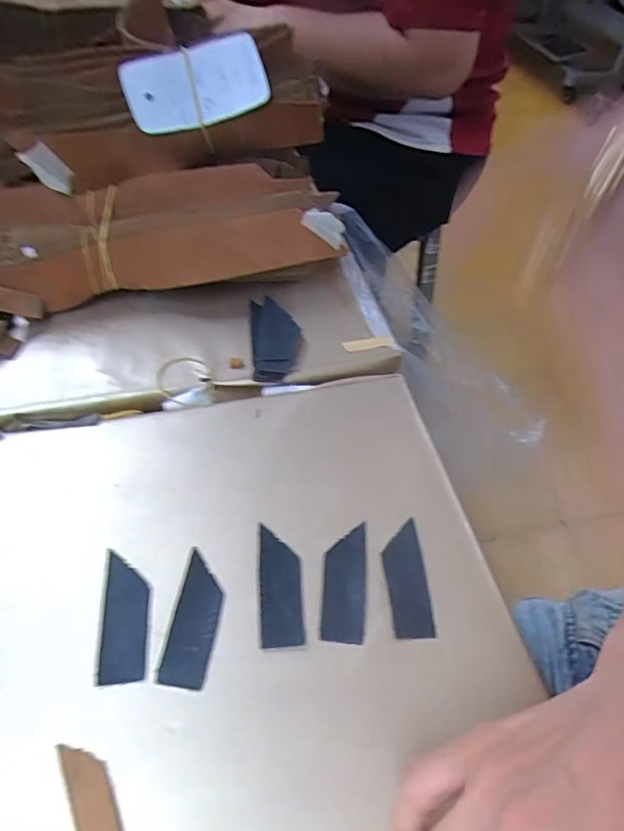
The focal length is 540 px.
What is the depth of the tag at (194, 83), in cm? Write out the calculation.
Opposite edges: (127, 105), (265, 70)
Actual size ≈ 11.2 cm
Size in pixels = sqrt((265 - 127)^2 + (105 - 70)^2) = 142 px
Distance = focal length * actual size / size in pixels = 540 * 11.2 / 142 = 42.6 cm
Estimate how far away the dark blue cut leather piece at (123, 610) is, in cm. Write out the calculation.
Opposite edges: (116, 553), (105, 686)
Actual size ≈ 6.7 cm
Size in pixels = sqrt((116 - 105)^2 + (686 - 553)^2) = 133 px
Distance = focal length * actual size / size in pixels = 540 * 6.7 / 133 = 27.2 cm
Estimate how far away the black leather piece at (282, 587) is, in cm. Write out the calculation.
Opposite edges: (262, 525), (267, 650)
Actual size ≈ 6.5 cm
Size in pixels = sqrt((267 - 262)^2 + (650 - 525)^2) = 125 px
Distance = focal length * actual size / size in pixels = 540 * 6.5 / 125 = 28.1 cm
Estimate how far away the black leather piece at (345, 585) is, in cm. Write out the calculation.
Opposite edges: (357, 526), (351, 644)
Actual size ≈ 6.3 cm
Size in pixels = sqrt((357 - 351)^2 + (644 - 526)^2) = 118 px
Distance = focal length * actual size / size in pixels = 540 * 6.3 / 118 = 28.8 cm
